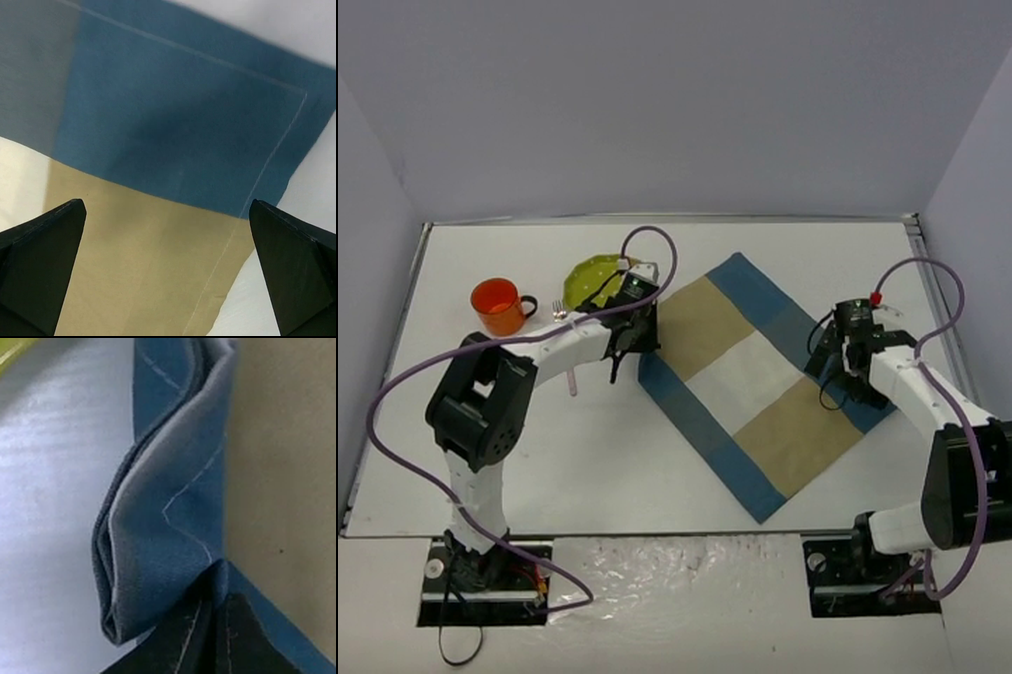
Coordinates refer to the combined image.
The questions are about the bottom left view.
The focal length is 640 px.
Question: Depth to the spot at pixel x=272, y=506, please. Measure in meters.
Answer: 0.167 m

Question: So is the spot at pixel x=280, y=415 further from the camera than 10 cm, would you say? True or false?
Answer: True

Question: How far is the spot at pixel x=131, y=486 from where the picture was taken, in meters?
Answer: 0.135 m

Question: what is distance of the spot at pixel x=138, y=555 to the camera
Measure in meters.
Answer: 0.136 m

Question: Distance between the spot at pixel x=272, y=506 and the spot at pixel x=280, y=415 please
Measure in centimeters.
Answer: 2.3 cm

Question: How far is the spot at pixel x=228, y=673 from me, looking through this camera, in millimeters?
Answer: 92 mm

